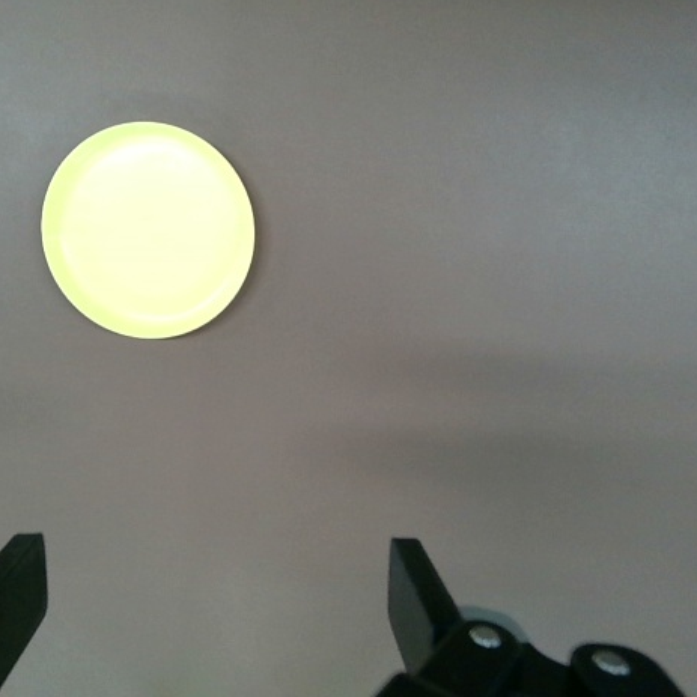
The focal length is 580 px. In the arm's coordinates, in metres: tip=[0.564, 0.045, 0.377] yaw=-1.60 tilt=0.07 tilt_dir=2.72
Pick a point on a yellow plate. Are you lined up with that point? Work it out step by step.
Yellow plate: pixel (146, 214)
Where the gripper would land: (257, 329)
Error right in the image ≈ -0.097 m
Error up in the image ≈ 0.104 m
Image right, in the arm's axes = (cos(yaw), sin(yaw)) = (cos(-1.60), sin(-1.60)) = (-0.029, -1.000)
Image up, in the arm's axes = (-sin(yaw), cos(yaw)) = (1.000, -0.029)
Move = error right × image right + error up × image up = -0.097 × (-0.029, -1.000) + 0.104 × (1.000, -0.029) = (0.107, 0.094) m
Goal = tip + move = (0.564, 0.045) + (0.107, 0.094) = (0.671, 0.139) m
Length of the move = √(0.107² + 0.094²) = 0.142 m
Lined up (within 0.02 m)? 0.142 ≥ 0.02, so no
